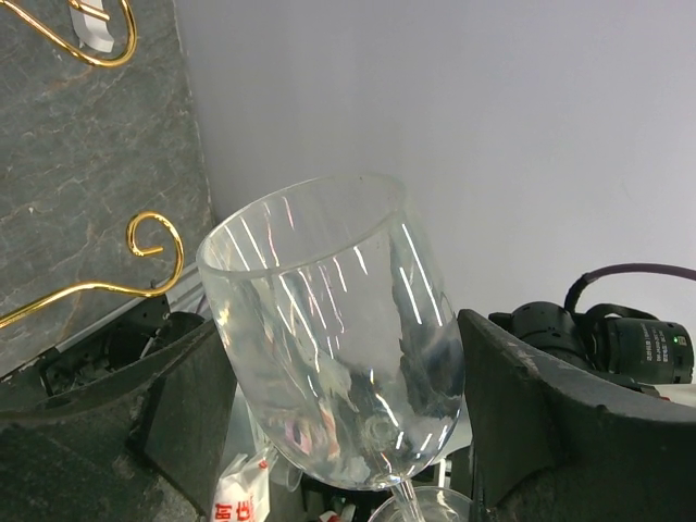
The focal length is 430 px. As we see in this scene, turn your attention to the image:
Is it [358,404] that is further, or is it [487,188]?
[487,188]

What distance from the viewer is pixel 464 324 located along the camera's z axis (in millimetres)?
132

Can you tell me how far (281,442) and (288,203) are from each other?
7.4 centimetres

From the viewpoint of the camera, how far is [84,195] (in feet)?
1.643

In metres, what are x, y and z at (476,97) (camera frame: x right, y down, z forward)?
(0.176, -0.235, 0.608)

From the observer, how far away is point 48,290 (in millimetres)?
465

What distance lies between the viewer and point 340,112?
670 millimetres

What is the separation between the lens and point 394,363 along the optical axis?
0.110m

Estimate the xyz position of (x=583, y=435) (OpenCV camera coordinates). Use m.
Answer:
(0.035, 0.026, 0.064)

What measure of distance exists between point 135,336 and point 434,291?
1.715 feet

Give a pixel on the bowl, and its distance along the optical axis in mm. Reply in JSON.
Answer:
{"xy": [337, 348], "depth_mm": 104}

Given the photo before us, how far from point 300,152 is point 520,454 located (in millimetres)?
676

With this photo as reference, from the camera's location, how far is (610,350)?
12.04 inches

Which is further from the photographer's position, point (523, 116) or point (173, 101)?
point (173, 101)

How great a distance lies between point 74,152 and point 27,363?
23.9cm

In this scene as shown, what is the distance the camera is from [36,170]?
444 millimetres

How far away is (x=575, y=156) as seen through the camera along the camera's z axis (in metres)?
0.599

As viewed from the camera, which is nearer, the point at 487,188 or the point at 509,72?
the point at 509,72
